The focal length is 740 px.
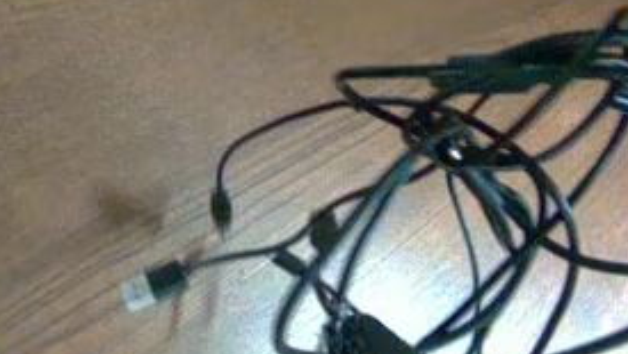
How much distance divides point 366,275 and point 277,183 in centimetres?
8.5

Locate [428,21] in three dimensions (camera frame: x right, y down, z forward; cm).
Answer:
(8.9, -12.5, 61.0)

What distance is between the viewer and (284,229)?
0.472 metres

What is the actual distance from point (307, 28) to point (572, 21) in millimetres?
325

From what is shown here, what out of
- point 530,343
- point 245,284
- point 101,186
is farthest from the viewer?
point 530,343

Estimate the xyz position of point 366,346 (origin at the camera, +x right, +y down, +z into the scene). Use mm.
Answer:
(6, 20, 92)

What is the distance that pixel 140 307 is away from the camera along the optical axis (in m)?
0.401

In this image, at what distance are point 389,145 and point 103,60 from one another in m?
0.220

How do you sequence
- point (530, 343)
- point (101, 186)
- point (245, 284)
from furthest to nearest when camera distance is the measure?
point (530, 343)
point (245, 284)
point (101, 186)

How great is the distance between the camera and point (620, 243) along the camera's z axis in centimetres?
68.8

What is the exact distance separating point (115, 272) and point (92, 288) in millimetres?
16

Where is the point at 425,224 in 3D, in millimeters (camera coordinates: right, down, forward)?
(75, 32, 550)

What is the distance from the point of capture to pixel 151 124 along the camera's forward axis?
0.430 meters

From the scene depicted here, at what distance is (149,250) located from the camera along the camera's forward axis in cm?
41.1

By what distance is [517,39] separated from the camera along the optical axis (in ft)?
2.219

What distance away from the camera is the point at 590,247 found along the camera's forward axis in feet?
2.169

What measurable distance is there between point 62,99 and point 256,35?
0.151 m

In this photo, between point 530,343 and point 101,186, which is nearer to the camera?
point 101,186

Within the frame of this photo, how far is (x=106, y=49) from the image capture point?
16.62 inches

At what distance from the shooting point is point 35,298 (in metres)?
0.365

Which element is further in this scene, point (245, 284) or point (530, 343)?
point (530, 343)

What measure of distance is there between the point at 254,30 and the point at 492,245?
236mm
